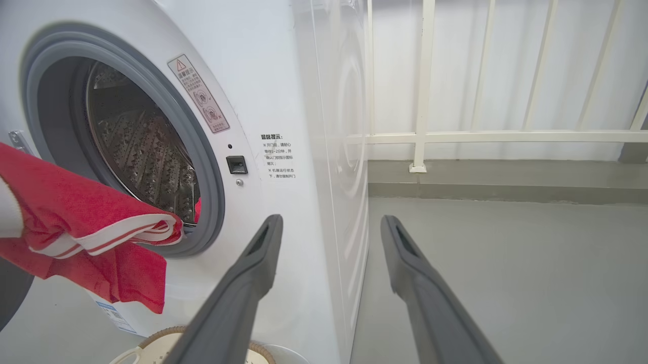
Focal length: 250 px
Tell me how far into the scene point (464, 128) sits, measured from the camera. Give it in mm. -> About 1158 millimeters
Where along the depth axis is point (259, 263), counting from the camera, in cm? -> About 8.1 centimeters
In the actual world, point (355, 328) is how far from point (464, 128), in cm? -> About 104.5 centimeters
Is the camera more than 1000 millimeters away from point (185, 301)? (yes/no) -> No
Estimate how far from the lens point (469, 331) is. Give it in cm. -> About 5.7 centimeters
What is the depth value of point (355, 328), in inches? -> About 23.6 inches
